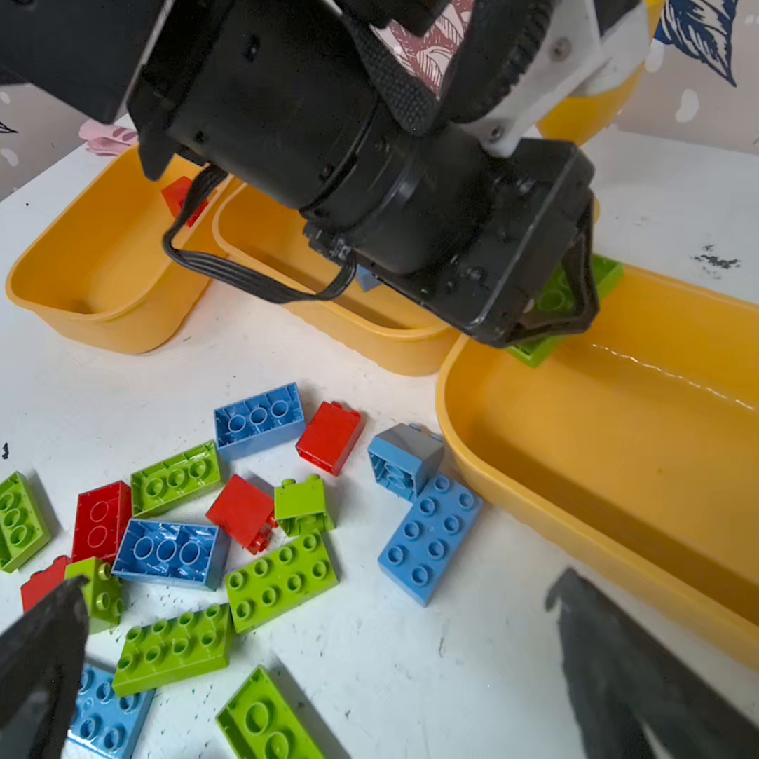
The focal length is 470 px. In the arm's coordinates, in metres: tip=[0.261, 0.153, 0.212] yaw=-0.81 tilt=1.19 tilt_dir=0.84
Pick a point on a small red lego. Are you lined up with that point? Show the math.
Small red lego: pixel (104, 506)
Going straight down, the gripper lands at: (394, 704)
Offset right in the image ≈ -0.187 m
Offset up in the image ≈ 0.105 m
Image right, in the arm's axes = (cos(yaw), sin(yaw)) = (cos(-0.81), sin(-0.81)) = (0.689, -0.724)
Image up, in the arm's axes = (-sin(yaw), cos(yaw)) = (0.724, 0.689)
Move = offset right · image right + offset up · image up = -0.187 · (0.689, -0.724) + 0.105 · (0.724, 0.689) = (-0.053, 0.208) m
Goal = tip + move = (0.261, 0.153) + (-0.053, 0.208) = (0.208, 0.361) m
Distance to move = √((-0.053)² + 0.208²) = 0.215 m
Lined up (within 0.02 m)? 0.215 ≥ 0.02, so no
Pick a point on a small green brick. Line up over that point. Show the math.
Small green brick: pixel (15, 526)
Going straight down, the gripper lands at: (394, 704)
Offset right in the image ≈ -0.257 m
Offset up in the image ≈ 0.100 m
Image right, in the arm's axes = (cos(yaw), sin(yaw)) = (cos(-0.81), sin(-0.81)) = (0.689, -0.724)
Image up, in the arm's axes = (-sin(yaw), cos(yaw)) = (0.724, 0.689)
Move = offset right · image right + offset up · image up = -0.257 · (0.689, -0.724) + 0.100 · (0.724, 0.689) = (-0.105, 0.255) m
Goal = tip + move = (0.261, 0.153) + (-0.105, 0.255) = (0.156, 0.408) m
Distance to move = √((-0.105)² + 0.255²) = 0.276 m
Already lined up (within 0.02 m)? 0.276 ≥ 0.02, so no
